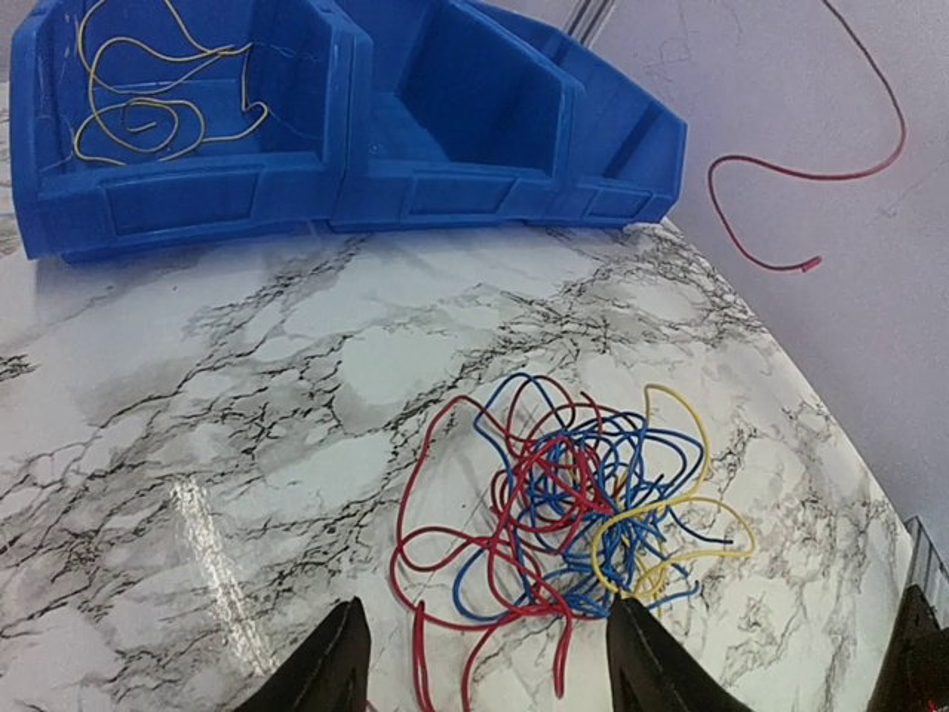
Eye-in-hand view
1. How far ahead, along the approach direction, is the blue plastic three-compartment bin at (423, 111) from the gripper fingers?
roughly 38.8 centimeters
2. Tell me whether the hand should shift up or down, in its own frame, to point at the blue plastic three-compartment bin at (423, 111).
up
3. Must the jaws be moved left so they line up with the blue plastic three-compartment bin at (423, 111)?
yes
